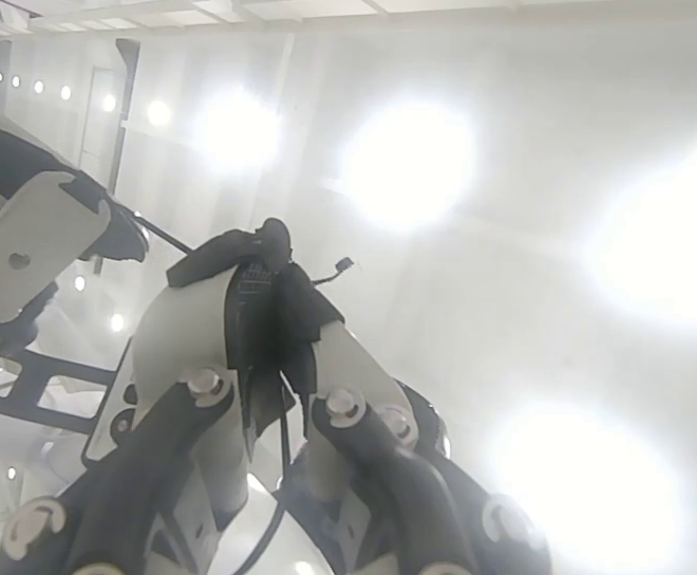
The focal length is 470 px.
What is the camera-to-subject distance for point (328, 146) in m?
4.694

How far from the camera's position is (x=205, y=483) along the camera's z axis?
0.087 metres

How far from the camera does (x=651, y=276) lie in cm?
358.1

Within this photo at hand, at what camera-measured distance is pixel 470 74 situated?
4062 millimetres

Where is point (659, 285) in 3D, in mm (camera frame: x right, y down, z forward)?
(2074, -13, 3567)

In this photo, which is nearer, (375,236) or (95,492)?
(95,492)

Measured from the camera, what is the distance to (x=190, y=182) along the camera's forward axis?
537.4 centimetres

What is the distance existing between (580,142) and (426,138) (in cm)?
117.2

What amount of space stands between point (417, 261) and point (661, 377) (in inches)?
74.95

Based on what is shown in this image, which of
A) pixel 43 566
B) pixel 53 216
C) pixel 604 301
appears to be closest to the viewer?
pixel 43 566

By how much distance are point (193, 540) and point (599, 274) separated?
13.336ft

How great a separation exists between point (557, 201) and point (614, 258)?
1.847ft

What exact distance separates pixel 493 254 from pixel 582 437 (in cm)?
153.9

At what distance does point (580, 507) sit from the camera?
3952 millimetres

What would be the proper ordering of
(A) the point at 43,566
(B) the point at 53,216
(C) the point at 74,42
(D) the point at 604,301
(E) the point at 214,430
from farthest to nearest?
(C) the point at 74,42 → (D) the point at 604,301 → (B) the point at 53,216 → (E) the point at 214,430 → (A) the point at 43,566

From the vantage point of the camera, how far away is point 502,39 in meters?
3.933

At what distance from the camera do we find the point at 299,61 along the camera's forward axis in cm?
486.8

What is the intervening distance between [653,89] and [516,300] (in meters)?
1.674

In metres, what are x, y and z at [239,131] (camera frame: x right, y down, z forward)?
(-1.264, -1.745, 5.114)

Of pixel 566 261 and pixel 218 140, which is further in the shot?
pixel 218 140

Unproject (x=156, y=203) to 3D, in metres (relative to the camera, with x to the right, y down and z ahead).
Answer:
(-2.404, -1.038, 5.504)

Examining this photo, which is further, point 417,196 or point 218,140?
point 218,140

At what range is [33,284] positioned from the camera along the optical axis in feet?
0.405
